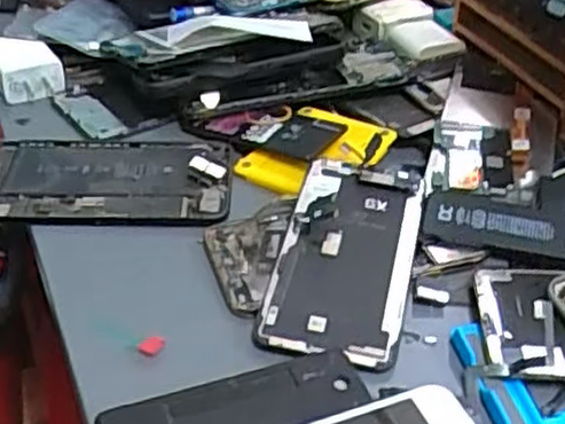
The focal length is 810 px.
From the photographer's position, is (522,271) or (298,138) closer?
(522,271)

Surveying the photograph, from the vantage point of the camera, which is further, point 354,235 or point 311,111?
point 311,111

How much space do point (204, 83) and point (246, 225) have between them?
12.1 centimetres

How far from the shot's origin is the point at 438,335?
38.8 centimetres

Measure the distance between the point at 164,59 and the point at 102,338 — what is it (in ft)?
0.689

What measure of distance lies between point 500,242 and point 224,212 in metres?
0.149

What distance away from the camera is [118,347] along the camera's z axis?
1.243 ft

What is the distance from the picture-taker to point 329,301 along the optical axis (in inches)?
15.42

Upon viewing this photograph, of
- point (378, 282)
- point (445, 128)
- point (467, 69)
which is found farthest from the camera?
point (467, 69)

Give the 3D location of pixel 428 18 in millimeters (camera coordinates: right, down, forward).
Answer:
(109, -145, 609)

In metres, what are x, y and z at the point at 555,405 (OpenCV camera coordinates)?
(0.119, 0.085, 0.354)

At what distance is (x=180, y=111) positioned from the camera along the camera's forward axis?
52.2 cm

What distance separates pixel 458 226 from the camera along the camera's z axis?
433mm

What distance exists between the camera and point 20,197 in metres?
0.460

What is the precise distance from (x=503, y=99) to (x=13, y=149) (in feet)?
0.995

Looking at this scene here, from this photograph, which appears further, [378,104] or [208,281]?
[378,104]

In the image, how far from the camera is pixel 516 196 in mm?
447

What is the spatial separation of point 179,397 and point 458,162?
0.220m

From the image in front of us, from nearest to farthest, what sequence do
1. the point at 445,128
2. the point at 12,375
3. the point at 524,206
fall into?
the point at 524,206 → the point at 445,128 → the point at 12,375

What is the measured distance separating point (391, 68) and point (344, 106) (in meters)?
0.047

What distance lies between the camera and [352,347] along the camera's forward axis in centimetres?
37.0

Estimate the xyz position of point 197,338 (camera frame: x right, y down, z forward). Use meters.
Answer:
(-0.040, 0.060, 0.389)

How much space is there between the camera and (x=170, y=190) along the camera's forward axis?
1.534ft
